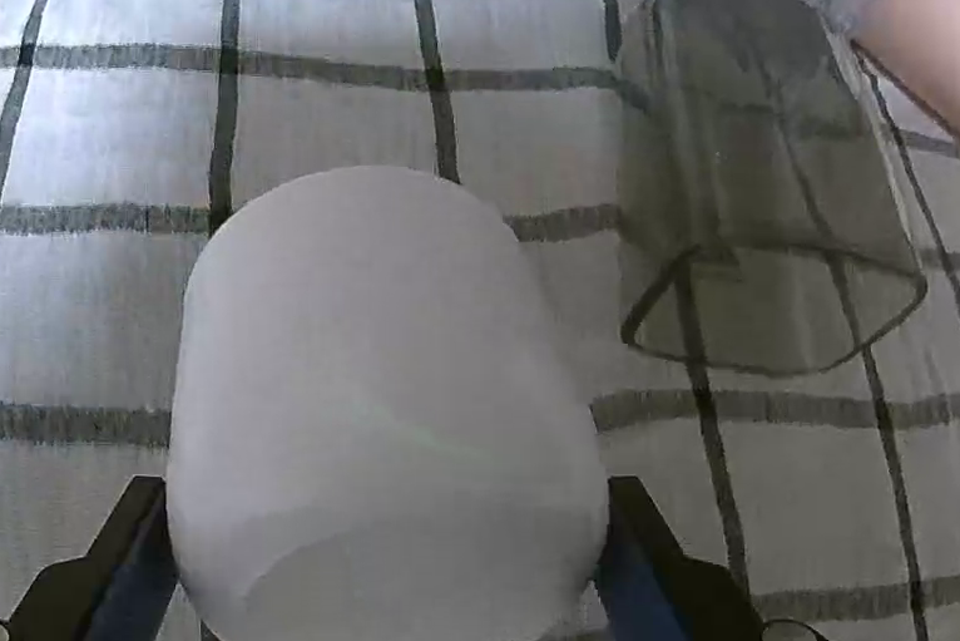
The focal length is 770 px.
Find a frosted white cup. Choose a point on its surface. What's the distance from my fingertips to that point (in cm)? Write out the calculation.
Where the fingertips would meet: pixel (383, 492), depth ≈ 13.1 cm
Frosted white cup: pixel (389, 484), depth ≈ 8.5 cm
Ahead = object depth − fingertip depth = 8.5 − 13.1 = -4.6 cm
Right of the fingertips ≈ 0.1 cm
Down from the fingertips ≈ -1.3 cm
Distance = √(ahead² + right² + down²) = √((-4.6)² + 0.1² + (-1.3)²) = 4.8 cm
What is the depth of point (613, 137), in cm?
21.7
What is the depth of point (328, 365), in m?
0.093
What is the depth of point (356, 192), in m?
0.116
